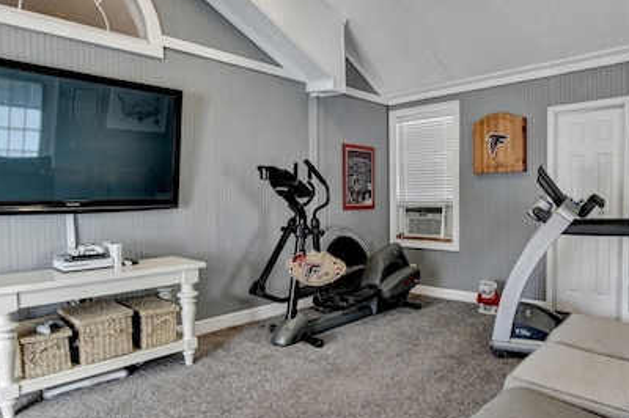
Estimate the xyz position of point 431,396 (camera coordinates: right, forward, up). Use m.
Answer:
(0.70, 2.44, -1.09)

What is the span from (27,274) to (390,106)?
159 inches

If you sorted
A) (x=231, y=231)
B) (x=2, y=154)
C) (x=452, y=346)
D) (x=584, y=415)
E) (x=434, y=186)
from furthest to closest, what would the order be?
(x=434, y=186) → (x=231, y=231) → (x=452, y=346) → (x=2, y=154) → (x=584, y=415)

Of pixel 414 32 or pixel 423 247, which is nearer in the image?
pixel 414 32

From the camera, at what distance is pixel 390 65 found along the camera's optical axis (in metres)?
4.57

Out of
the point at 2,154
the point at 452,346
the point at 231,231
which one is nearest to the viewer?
the point at 2,154

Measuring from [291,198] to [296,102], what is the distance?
1.21 meters

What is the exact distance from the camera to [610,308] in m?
3.64

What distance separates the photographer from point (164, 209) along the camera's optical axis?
11.5ft

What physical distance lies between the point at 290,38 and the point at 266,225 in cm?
176

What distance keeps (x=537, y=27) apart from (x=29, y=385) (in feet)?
14.6

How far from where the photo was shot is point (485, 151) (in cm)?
433

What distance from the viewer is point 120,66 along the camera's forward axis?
127 inches

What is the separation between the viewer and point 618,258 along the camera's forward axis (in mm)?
3581

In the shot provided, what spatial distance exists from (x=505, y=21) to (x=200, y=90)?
9.10 feet

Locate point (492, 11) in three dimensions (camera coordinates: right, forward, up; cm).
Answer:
(160, 347, 177)

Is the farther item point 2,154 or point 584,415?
point 2,154

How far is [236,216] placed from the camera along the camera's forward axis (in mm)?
3943

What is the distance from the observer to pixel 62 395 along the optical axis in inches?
107

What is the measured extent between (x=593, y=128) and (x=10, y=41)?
15.3 ft

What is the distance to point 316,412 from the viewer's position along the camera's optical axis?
7.69 feet

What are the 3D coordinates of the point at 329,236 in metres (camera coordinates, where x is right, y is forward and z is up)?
(0.19, 4.61, -0.29)

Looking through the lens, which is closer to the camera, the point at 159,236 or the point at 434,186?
the point at 159,236
